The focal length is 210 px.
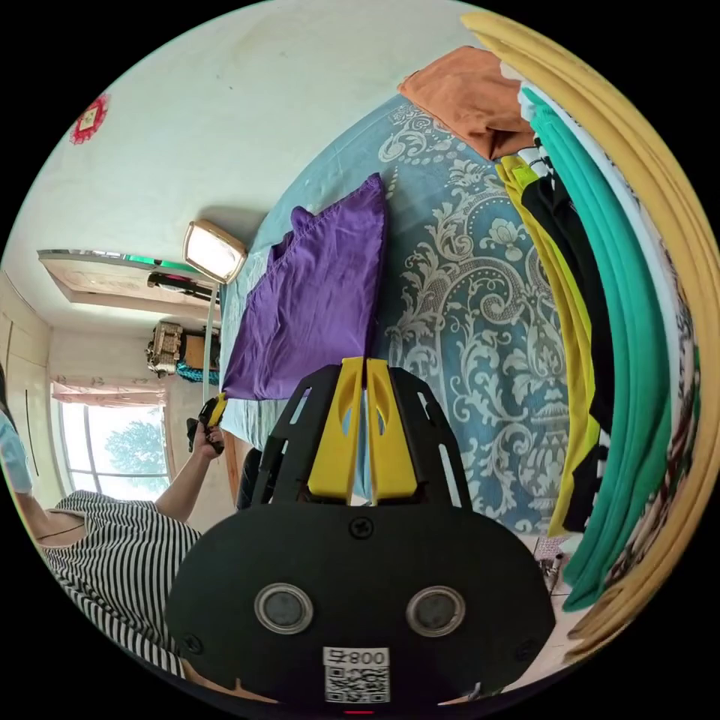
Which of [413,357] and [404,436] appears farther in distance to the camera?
[413,357]

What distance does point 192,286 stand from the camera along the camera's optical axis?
3.939 feet

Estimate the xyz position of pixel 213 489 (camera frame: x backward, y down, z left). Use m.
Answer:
(-2.725, 2.106, 2.597)

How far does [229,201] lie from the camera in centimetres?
69.5

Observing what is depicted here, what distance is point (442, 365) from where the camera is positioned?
241mm

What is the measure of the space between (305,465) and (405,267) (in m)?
0.297

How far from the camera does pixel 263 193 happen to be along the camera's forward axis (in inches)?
27.60

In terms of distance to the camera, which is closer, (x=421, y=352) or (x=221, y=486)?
(x=421, y=352)

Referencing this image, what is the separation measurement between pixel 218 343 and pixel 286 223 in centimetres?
241.8

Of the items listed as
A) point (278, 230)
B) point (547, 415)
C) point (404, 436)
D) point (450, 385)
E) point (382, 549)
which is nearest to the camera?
point (382, 549)

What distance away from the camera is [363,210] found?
324mm

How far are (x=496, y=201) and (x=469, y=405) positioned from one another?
0.258 metres

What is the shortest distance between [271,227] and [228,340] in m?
0.673

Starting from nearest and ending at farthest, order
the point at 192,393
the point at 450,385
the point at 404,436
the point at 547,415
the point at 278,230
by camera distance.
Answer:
the point at 404,436
the point at 547,415
the point at 450,385
the point at 278,230
the point at 192,393

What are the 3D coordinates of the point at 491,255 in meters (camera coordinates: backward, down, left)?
(-0.199, -0.132, -0.152)

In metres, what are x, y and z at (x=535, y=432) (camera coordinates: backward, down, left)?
(-0.161, 0.064, -0.171)

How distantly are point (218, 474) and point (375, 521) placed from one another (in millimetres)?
4180

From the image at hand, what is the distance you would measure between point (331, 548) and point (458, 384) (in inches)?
8.67

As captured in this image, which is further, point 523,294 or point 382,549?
point 523,294

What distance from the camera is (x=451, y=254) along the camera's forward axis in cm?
23.5

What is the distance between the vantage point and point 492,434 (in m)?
0.188

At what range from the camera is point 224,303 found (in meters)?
1.240

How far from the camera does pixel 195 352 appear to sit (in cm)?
232.2
